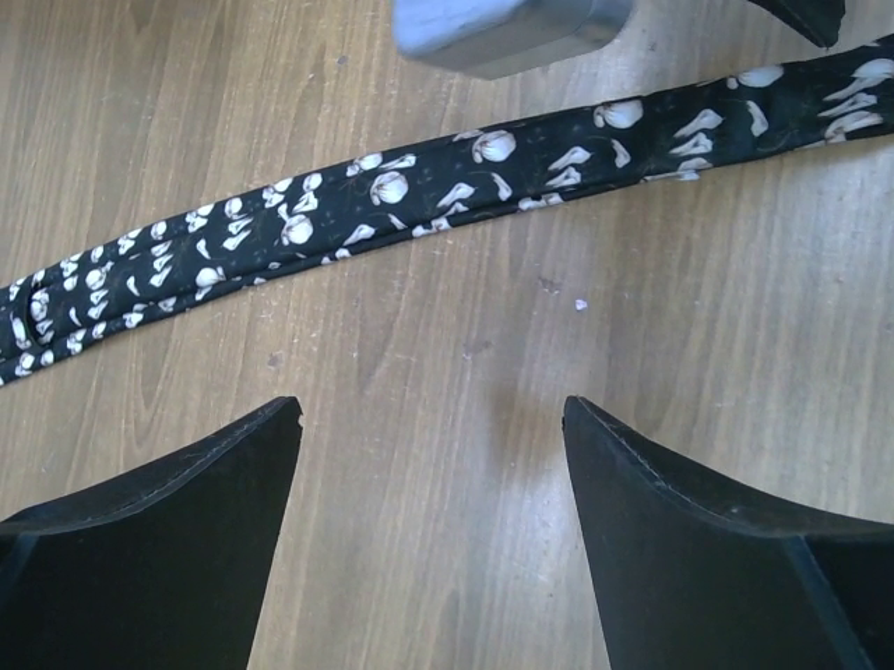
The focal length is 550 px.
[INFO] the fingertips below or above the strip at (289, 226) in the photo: Below
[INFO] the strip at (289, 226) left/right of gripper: Left
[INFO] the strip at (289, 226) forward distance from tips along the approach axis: 0.153 metres
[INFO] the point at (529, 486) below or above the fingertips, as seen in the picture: Below
